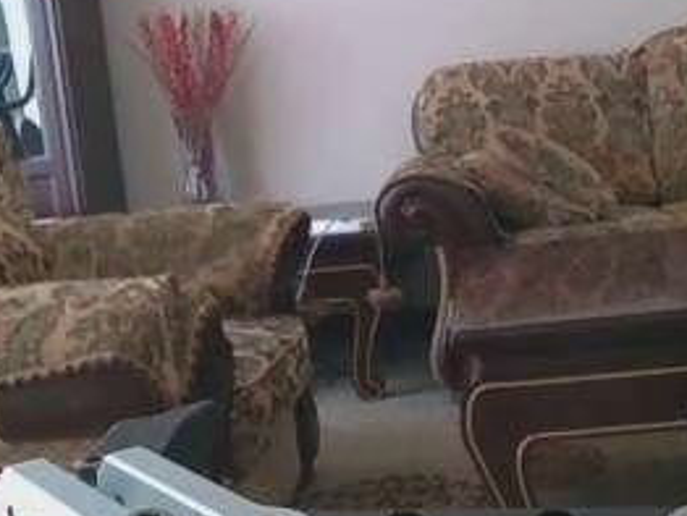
| estimated depth of the surface at (184, 336) | 4.8 feet. |
| distance camera to the surface at (433, 168) | 9.4 feet. |
| the surface at (423, 386) to the surface at (433, 168) dist | 2.1 feet. |
| the surface at (578, 132) distance from lens | 10.9 feet. |
| range to the surface at (423, 386) | 10.0 feet. |
